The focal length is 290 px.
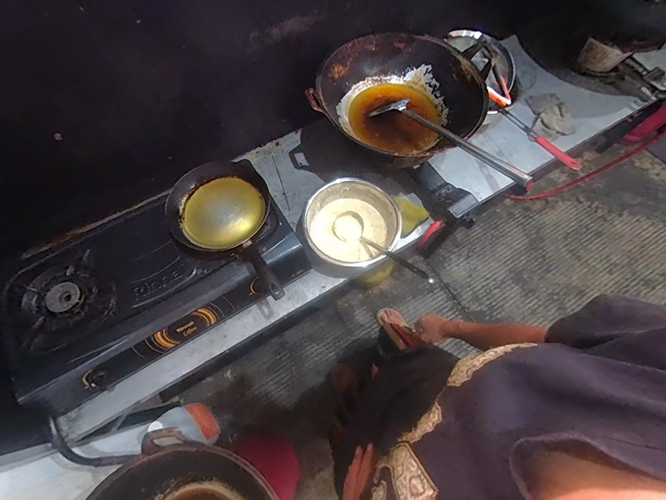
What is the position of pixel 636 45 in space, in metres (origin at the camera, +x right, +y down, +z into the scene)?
(1.007, -0.678, 0.946)

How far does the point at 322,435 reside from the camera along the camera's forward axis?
1.23 metres

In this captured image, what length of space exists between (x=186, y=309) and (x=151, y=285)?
0.10 meters

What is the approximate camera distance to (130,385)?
74.3 centimetres

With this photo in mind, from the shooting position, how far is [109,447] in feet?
2.86

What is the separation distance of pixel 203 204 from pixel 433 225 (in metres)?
0.67

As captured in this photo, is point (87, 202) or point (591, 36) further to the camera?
point (591, 36)

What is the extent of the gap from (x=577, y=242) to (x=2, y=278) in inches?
88.44

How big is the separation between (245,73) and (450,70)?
618 millimetres

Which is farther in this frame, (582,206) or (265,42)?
(582,206)

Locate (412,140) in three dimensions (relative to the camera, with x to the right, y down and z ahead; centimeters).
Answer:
(24.2, -33.1, 86.7)

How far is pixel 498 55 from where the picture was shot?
921 millimetres

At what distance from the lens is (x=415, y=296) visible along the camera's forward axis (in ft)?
4.63

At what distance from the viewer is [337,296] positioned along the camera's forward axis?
144.0 cm

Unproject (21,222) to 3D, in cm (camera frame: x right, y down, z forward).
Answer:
(-80.2, -7.2, 73.6)

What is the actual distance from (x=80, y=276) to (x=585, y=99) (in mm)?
1761

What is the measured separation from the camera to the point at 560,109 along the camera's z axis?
41.43 inches

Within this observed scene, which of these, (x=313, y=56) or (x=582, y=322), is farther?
(x=313, y=56)

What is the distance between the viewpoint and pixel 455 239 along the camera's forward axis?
5.110 feet

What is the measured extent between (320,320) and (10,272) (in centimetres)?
105.2

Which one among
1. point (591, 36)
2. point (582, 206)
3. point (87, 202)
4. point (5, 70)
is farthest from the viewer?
point (582, 206)

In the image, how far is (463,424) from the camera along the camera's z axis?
0.24 meters

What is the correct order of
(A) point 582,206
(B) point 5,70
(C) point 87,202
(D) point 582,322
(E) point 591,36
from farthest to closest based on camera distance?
(A) point 582,206, (E) point 591,36, (C) point 87,202, (B) point 5,70, (D) point 582,322
